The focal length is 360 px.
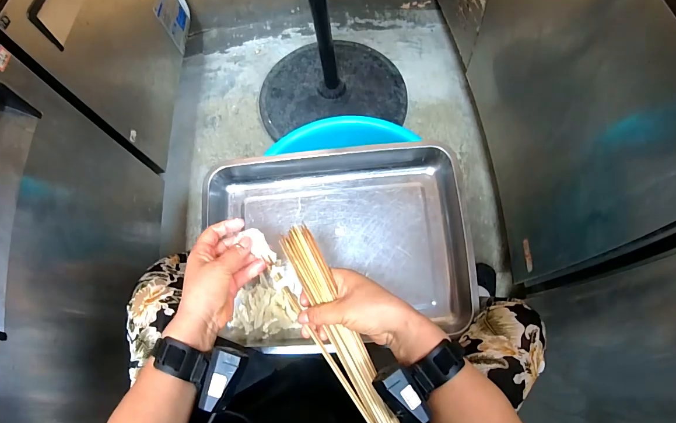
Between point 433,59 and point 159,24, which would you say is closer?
point 159,24

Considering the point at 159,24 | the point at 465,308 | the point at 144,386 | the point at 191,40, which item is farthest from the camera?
the point at 191,40

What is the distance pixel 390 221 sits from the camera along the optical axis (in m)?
0.547

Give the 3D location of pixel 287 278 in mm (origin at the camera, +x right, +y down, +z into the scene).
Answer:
(-56, 75, 397)

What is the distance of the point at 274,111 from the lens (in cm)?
97.2

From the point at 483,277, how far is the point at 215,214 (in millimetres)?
653

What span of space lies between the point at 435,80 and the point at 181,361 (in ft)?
3.493

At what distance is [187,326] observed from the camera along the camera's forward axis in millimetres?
318

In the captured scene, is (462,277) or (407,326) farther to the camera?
(462,277)

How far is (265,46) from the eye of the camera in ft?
3.642

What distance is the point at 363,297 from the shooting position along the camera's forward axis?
354 millimetres

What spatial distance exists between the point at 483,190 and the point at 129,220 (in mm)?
866

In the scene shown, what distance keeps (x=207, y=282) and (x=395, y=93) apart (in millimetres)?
820

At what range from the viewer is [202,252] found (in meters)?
0.378

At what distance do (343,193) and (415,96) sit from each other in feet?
2.055

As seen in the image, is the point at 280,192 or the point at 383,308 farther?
the point at 280,192

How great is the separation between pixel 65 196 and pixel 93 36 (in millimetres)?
300

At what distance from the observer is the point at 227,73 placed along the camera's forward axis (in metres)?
1.076

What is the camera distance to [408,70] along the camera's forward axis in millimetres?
1079

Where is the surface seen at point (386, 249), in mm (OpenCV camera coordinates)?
(73, 56, 536)

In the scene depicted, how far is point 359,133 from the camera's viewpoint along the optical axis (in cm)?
57.8

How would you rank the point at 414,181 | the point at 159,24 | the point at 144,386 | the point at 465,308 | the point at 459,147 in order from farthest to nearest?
the point at 459,147
the point at 159,24
the point at 414,181
the point at 465,308
the point at 144,386

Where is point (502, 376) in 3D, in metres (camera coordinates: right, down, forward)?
(0.187, 0.176, 0.337)
